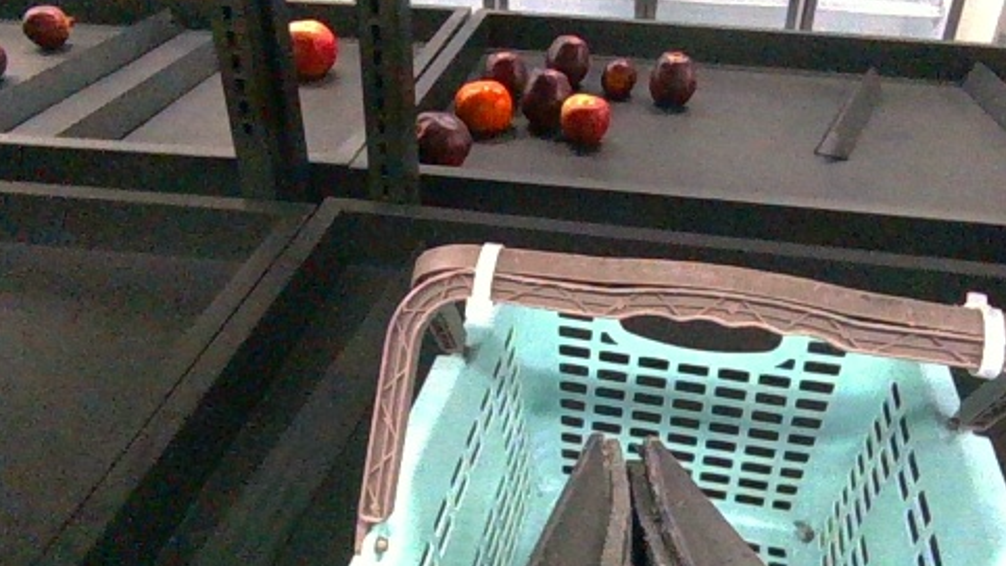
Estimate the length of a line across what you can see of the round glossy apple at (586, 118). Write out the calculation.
True size: about 7.5 cm
Opposite edges: (586, 95), (586, 147)
Size in pixels = 147 - 95 = 52 px
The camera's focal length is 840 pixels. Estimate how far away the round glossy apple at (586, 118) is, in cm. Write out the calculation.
Depth = focal length * true size / size in pixels = 840 * 7.5 / 52 = 121.2 cm
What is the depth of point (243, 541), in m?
0.58
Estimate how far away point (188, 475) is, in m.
0.62
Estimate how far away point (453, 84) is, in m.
1.40
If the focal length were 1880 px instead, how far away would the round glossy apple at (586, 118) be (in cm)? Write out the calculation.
Depth = focal length * true size / size in pixels = 1880 * 7.5 / 52 = 271.2 cm
